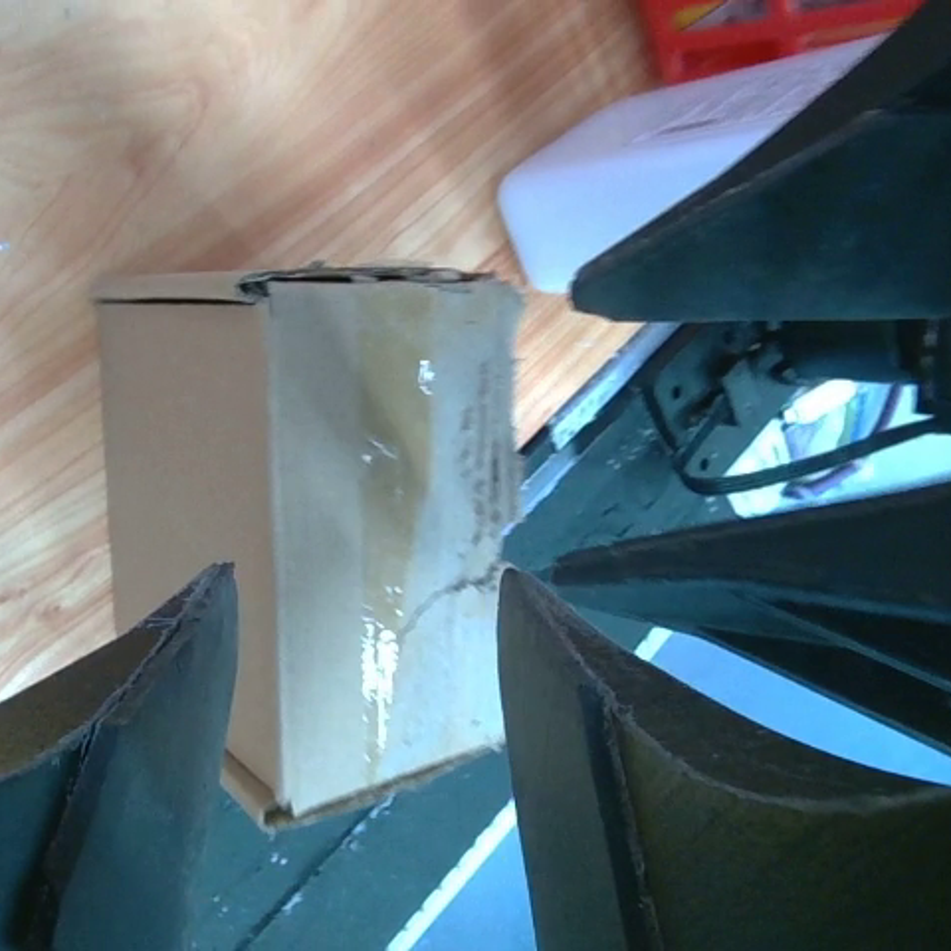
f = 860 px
(1) State whether the box at pixel x=308, y=446 appears left or right of the gripper.
Solution: Left
(2) How far ahead of your fingertips is the box at pixel x=308, y=446, counting only the way the gripper faces (centimeters)?
Solution: 2.8 cm
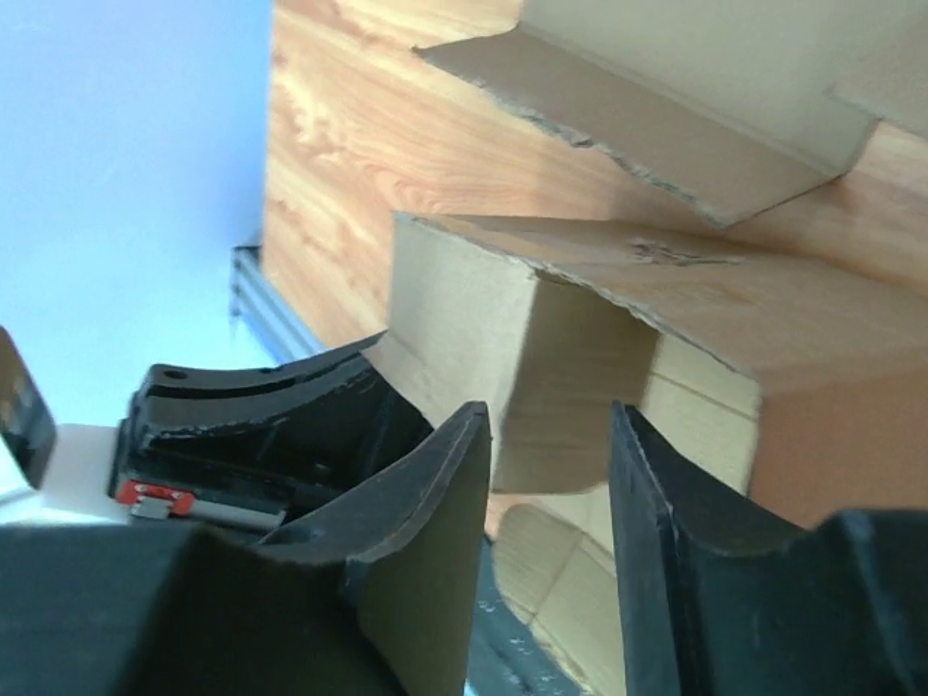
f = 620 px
(3) State whether the box at pixel x=824, y=383 appears left or right of the gripper.
Solution: Right
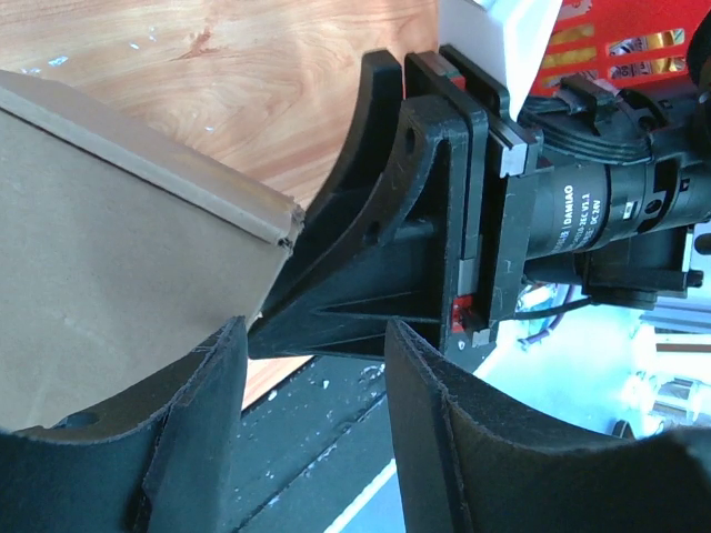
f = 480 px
(4) State whether the cardboard at pixel x=97, y=243 appears left or right of the gripper.
Solution: Left
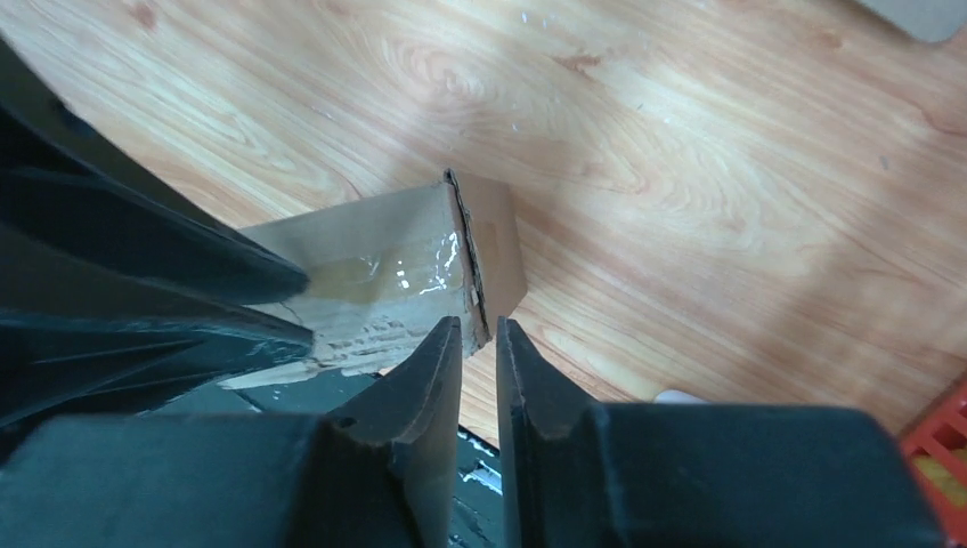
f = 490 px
(5) State whether the cardboard at pixel x=407, y=254 appears left or right of the gripper.
Solution: Left
